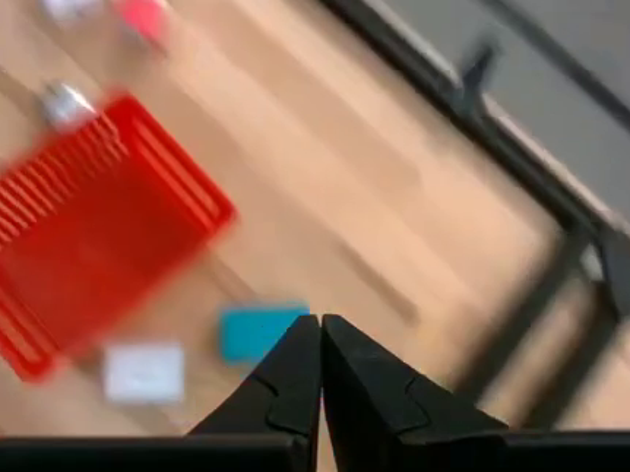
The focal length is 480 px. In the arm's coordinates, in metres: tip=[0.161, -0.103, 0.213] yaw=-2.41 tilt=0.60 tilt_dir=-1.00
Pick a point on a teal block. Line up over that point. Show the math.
Teal block: pixel (255, 323)
Where the gripper would land: (262, 358)
Error right in the image ≈ -0.007 m
Error up in the image ≈ 0.022 m
Image right, in the arm's axes = (cos(yaw), sin(yaw)) = (cos(-2.41), sin(-2.41)) = (-0.744, -0.668)
Image up, in the arm's axes = (-sin(yaw), cos(yaw)) = (0.668, -0.744)
Move = error right × image right + error up × image up = -0.007 × (-0.744, -0.668) + 0.022 × (0.668, -0.744) = (0.020, -0.012) m
Target = tip + move = (0.161, -0.103) + (0.020, -0.012) = (0.181, -0.115) m
Distance to move = √(0.020² + (-0.012)²) = 0.023 m
Lined up before the move (within 0.02 m)? 0.023 ≥ 0.02, so no
